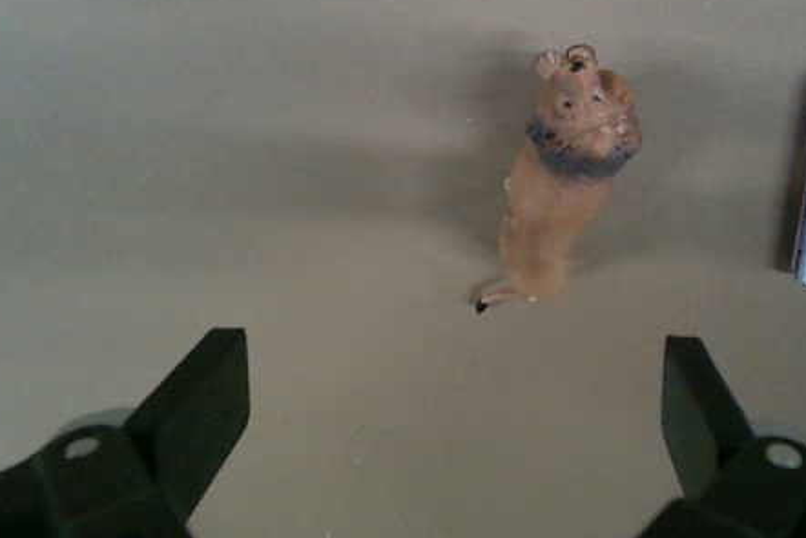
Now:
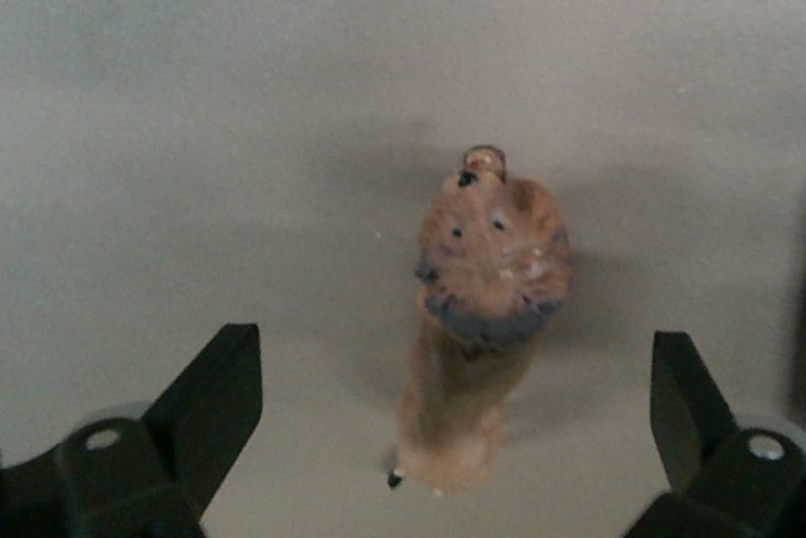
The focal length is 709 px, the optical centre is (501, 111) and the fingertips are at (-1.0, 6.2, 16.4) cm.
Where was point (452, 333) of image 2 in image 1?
[557, 175]
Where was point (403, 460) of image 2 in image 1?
[507, 278]
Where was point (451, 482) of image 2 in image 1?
[544, 290]
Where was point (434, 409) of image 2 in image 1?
[534, 236]
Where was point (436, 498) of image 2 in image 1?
[527, 309]
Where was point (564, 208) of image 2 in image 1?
[631, 90]
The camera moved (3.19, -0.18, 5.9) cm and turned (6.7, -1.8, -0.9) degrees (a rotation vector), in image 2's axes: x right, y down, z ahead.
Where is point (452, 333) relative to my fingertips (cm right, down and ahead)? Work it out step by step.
Match in image 1: (557, 175)
Lens distortion: small
Without the rotation = (557, 175) rotated by (-6.7, 1.8, 0.9) degrees = (579, 261)
Shift in x = 579 - 452 = 127 px
Pixels from centre = 579 - 501 = 78 px
Depth = (focal length × move right - pixels from centre × move ahead) / shift = (709 × 3.19 - 78 × 5.9) / 127 = (2261.71 - 460.2) / 127 = 1801.51 / 127 = 14.2 cm
Right of the camera = (x - centre x) × depth / focal length = (452 - 501) × 14.2 / 709 = -1.0 cm
Down from the camera = (y - centre y) × depth / focal length = (333 - 111) × 14.2 / 709 = 4.4 cm
From the fingertips = (right, down, depth) - fingertips = (-1.0, 4.4, 14.2) - (-1.0, 6.2, 16.4) = (0.0, -1.8, -2.2) cm
Is that point where the fingertips would close? no
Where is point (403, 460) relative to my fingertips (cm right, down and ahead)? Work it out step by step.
Match in image 1: (507, 278)
Lens distortion: small
Without the rotation = (507, 278) rotated by (-6.7, 1.8, 0.9) degrees = (527, 369)
Shift in x = 527 - 403 = 124 px
Pixels from centre = 527 - 501 = 26 px
Depth = (focal length × move right - pixels from centre × move ahead) / shift = (709 × 3.19 - 26 × 5.9) / 124 = (2261.71 - 153.4) / 124 = 2108.31 / 124 = 17.0 cm
Right of the camera = (x - centre x) × depth / focal length = (403 - 501) × 17.0 / 709 = -2.3 cm
Down from the camera = (y - centre y) × depth / focal length = (460 - 111) × 17.0 / 709 = 8.4 cm
From the fingertips = (right, down, depth) - fingertips = (-2.3, 8.4, 17.0) - (-1.0, 6.2, 16.4) = (-1.3, 2.2, 0.6) cm
Is that point where the fingertips would close? no
